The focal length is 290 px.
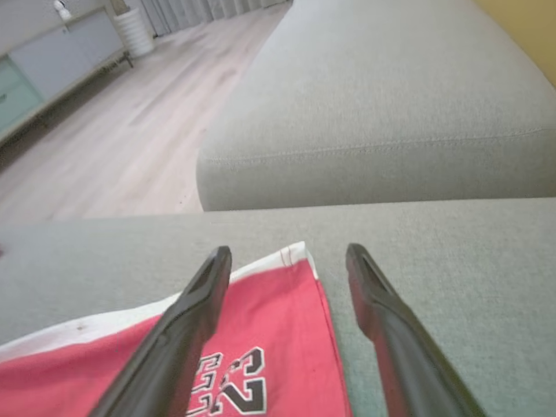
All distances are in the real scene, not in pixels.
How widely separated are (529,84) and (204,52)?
2473 mm

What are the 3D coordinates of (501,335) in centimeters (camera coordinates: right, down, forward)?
(12.6, 7.1, 14.9)

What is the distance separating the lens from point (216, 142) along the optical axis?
0.490 m

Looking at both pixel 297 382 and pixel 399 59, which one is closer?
pixel 297 382

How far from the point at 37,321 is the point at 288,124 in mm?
382

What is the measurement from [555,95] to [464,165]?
0.522 feet

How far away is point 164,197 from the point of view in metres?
1.051

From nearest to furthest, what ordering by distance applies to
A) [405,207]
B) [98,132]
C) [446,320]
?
[446,320] < [405,207] < [98,132]

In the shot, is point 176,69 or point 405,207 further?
point 176,69

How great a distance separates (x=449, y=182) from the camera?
0.371m

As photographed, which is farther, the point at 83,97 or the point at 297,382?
the point at 83,97

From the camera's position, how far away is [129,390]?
0.056 metres

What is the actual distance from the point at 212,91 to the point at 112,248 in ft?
5.159

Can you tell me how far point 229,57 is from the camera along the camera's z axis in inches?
84.23

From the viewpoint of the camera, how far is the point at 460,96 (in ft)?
1.262

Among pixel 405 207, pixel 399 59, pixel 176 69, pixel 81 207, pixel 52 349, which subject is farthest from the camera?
pixel 176 69

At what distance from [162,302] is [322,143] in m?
0.296

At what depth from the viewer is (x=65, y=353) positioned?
0.603 feet

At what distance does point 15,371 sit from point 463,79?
22.62 inches

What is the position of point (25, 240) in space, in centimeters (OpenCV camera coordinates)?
(-33.9, 4.3, 37.8)

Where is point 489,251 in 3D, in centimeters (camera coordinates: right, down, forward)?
(15.0, 3.0, 19.5)

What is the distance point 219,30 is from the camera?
290.4cm

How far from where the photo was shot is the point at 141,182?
1.175 meters
